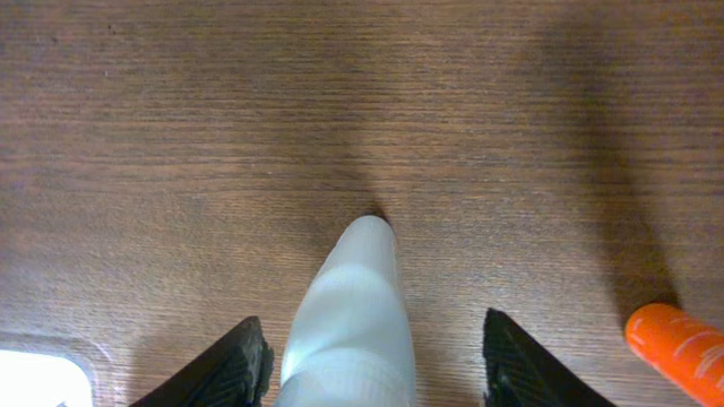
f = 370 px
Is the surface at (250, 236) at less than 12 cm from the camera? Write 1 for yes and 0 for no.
0
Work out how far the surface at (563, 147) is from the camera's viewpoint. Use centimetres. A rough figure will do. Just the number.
16
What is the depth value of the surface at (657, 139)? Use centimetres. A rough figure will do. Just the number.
16
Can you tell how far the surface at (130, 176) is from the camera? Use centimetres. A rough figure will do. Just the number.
18
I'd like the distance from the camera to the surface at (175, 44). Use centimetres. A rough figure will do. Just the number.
17
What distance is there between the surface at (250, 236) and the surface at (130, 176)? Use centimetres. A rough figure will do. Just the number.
7
